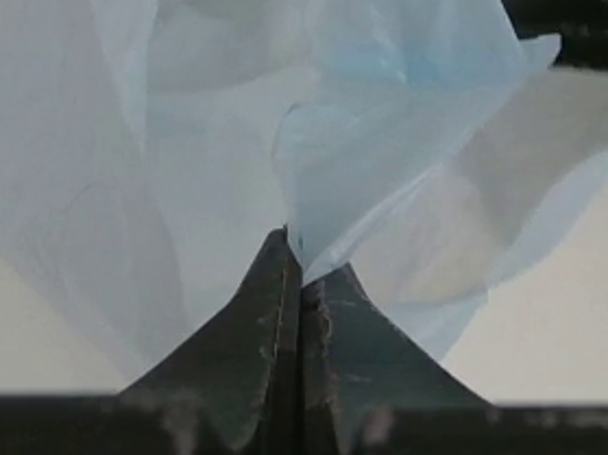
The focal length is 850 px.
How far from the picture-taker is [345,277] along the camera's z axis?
0.12 metres

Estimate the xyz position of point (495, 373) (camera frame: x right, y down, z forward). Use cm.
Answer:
(8.5, 6.3, 38.4)

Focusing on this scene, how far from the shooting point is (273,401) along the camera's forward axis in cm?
8.1

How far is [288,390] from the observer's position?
3.47 inches

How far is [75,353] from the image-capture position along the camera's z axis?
377 millimetres

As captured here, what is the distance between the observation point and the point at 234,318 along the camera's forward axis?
0.348 ft

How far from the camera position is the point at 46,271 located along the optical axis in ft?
1.22

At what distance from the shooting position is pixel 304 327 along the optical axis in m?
0.10

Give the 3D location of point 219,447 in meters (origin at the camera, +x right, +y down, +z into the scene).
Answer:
(-0.004, 0.011, 0.043)

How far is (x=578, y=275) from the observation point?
38.7 centimetres

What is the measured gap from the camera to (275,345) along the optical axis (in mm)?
97

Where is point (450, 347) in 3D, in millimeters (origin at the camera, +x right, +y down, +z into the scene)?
(65, 52, 383)
